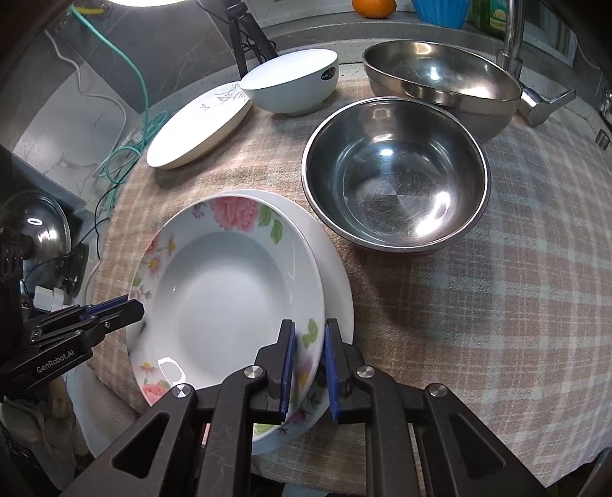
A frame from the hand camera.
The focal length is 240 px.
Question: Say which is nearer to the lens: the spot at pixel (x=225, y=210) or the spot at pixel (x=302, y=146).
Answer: The spot at pixel (x=225, y=210).

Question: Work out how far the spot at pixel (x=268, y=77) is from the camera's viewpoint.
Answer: 18.6 centimetres.

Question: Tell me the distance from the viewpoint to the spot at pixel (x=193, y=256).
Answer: 18.3 centimetres.

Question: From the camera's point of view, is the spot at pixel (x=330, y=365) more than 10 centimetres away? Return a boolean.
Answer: False

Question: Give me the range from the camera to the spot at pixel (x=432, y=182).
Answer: 14.0 centimetres.

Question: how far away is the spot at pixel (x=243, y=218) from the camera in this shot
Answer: 16.2 centimetres.

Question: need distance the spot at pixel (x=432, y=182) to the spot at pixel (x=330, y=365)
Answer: 13.6 centimetres.

